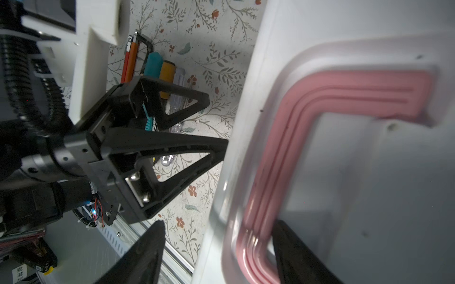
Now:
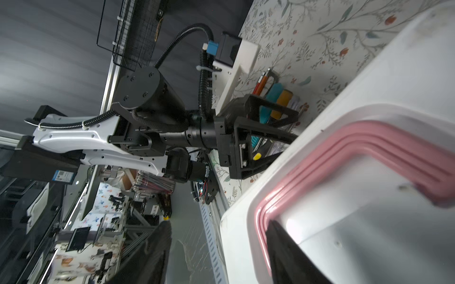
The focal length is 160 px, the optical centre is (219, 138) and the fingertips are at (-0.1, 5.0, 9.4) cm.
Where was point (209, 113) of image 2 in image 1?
[57, 124]
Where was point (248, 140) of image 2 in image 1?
[141, 165]
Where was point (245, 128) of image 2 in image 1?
[126, 151]
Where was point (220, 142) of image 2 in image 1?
[91, 175]
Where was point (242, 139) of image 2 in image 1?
[126, 170]
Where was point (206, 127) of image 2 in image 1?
[64, 149]
